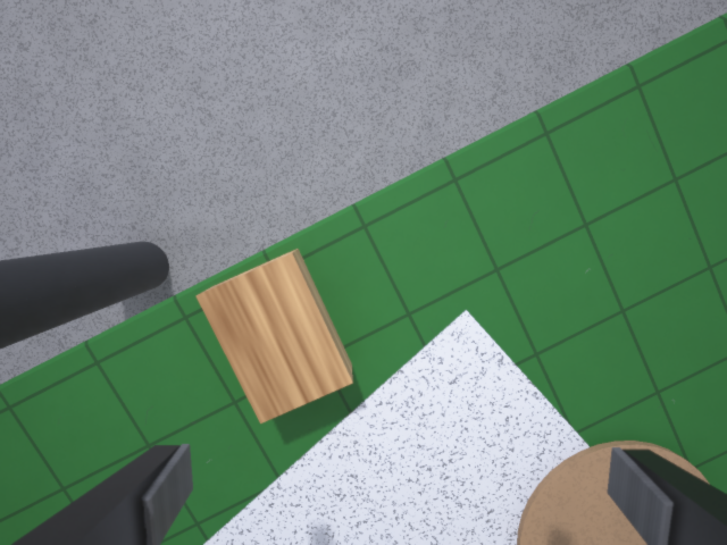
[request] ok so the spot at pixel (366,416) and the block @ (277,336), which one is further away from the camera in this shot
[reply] spot at pixel (366,416)
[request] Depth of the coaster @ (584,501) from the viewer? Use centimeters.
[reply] 22.2
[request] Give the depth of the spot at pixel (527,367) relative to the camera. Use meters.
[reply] 0.217
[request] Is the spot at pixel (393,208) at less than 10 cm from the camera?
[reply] No
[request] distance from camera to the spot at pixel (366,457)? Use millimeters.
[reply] 218
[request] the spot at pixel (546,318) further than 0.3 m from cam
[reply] No
